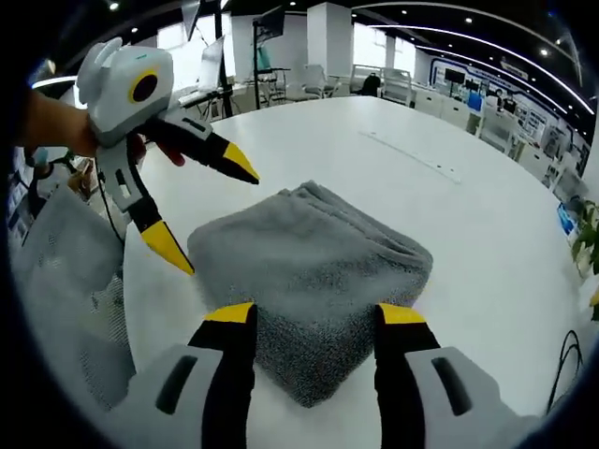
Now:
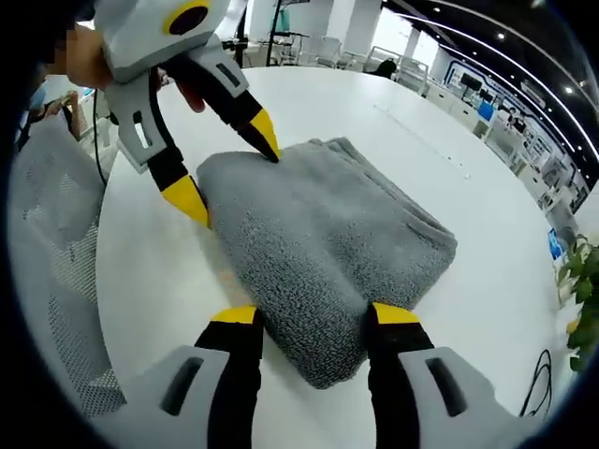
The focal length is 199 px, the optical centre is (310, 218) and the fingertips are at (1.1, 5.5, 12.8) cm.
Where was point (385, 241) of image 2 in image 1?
[355, 275]
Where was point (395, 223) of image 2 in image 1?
[364, 256]
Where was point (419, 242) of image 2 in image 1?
[391, 269]
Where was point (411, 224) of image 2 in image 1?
[381, 253]
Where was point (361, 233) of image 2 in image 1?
[330, 273]
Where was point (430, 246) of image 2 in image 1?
[402, 270]
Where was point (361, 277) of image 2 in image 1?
[332, 311]
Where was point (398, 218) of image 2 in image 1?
[367, 251]
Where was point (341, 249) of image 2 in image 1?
[311, 290]
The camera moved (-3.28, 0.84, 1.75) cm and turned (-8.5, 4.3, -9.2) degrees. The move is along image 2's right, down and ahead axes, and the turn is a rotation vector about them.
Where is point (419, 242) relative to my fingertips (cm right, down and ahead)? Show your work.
Same point in image 1: (391, 269)
Lens distortion: too large to triangulate
Depth by eye: about 14.2 cm
Right of the camera: about 8.8 cm
Down from the camera: about 2.0 cm
From the fingertips = (right, down, depth) - fingertips = (8.8, 2.0, 14.2) - (1.1, 5.5, 12.8) = (7.7, -3.5, 1.4) cm
Would the fingertips close on that exact spot? no
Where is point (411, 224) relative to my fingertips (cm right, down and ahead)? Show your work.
Same point in image 1: (381, 253)
Lens distortion: too large to triangulate
Depth by eye: about 15.4 cm
Right of the camera: about 8.6 cm
Down from the camera: about 0.5 cm
From the fingertips = (right, down, depth) - fingertips = (8.6, 0.5, 15.4) - (1.1, 5.5, 12.8) = (7.5, -5.0, 2.6) cm
Would the fingertips close on that exact spot? no
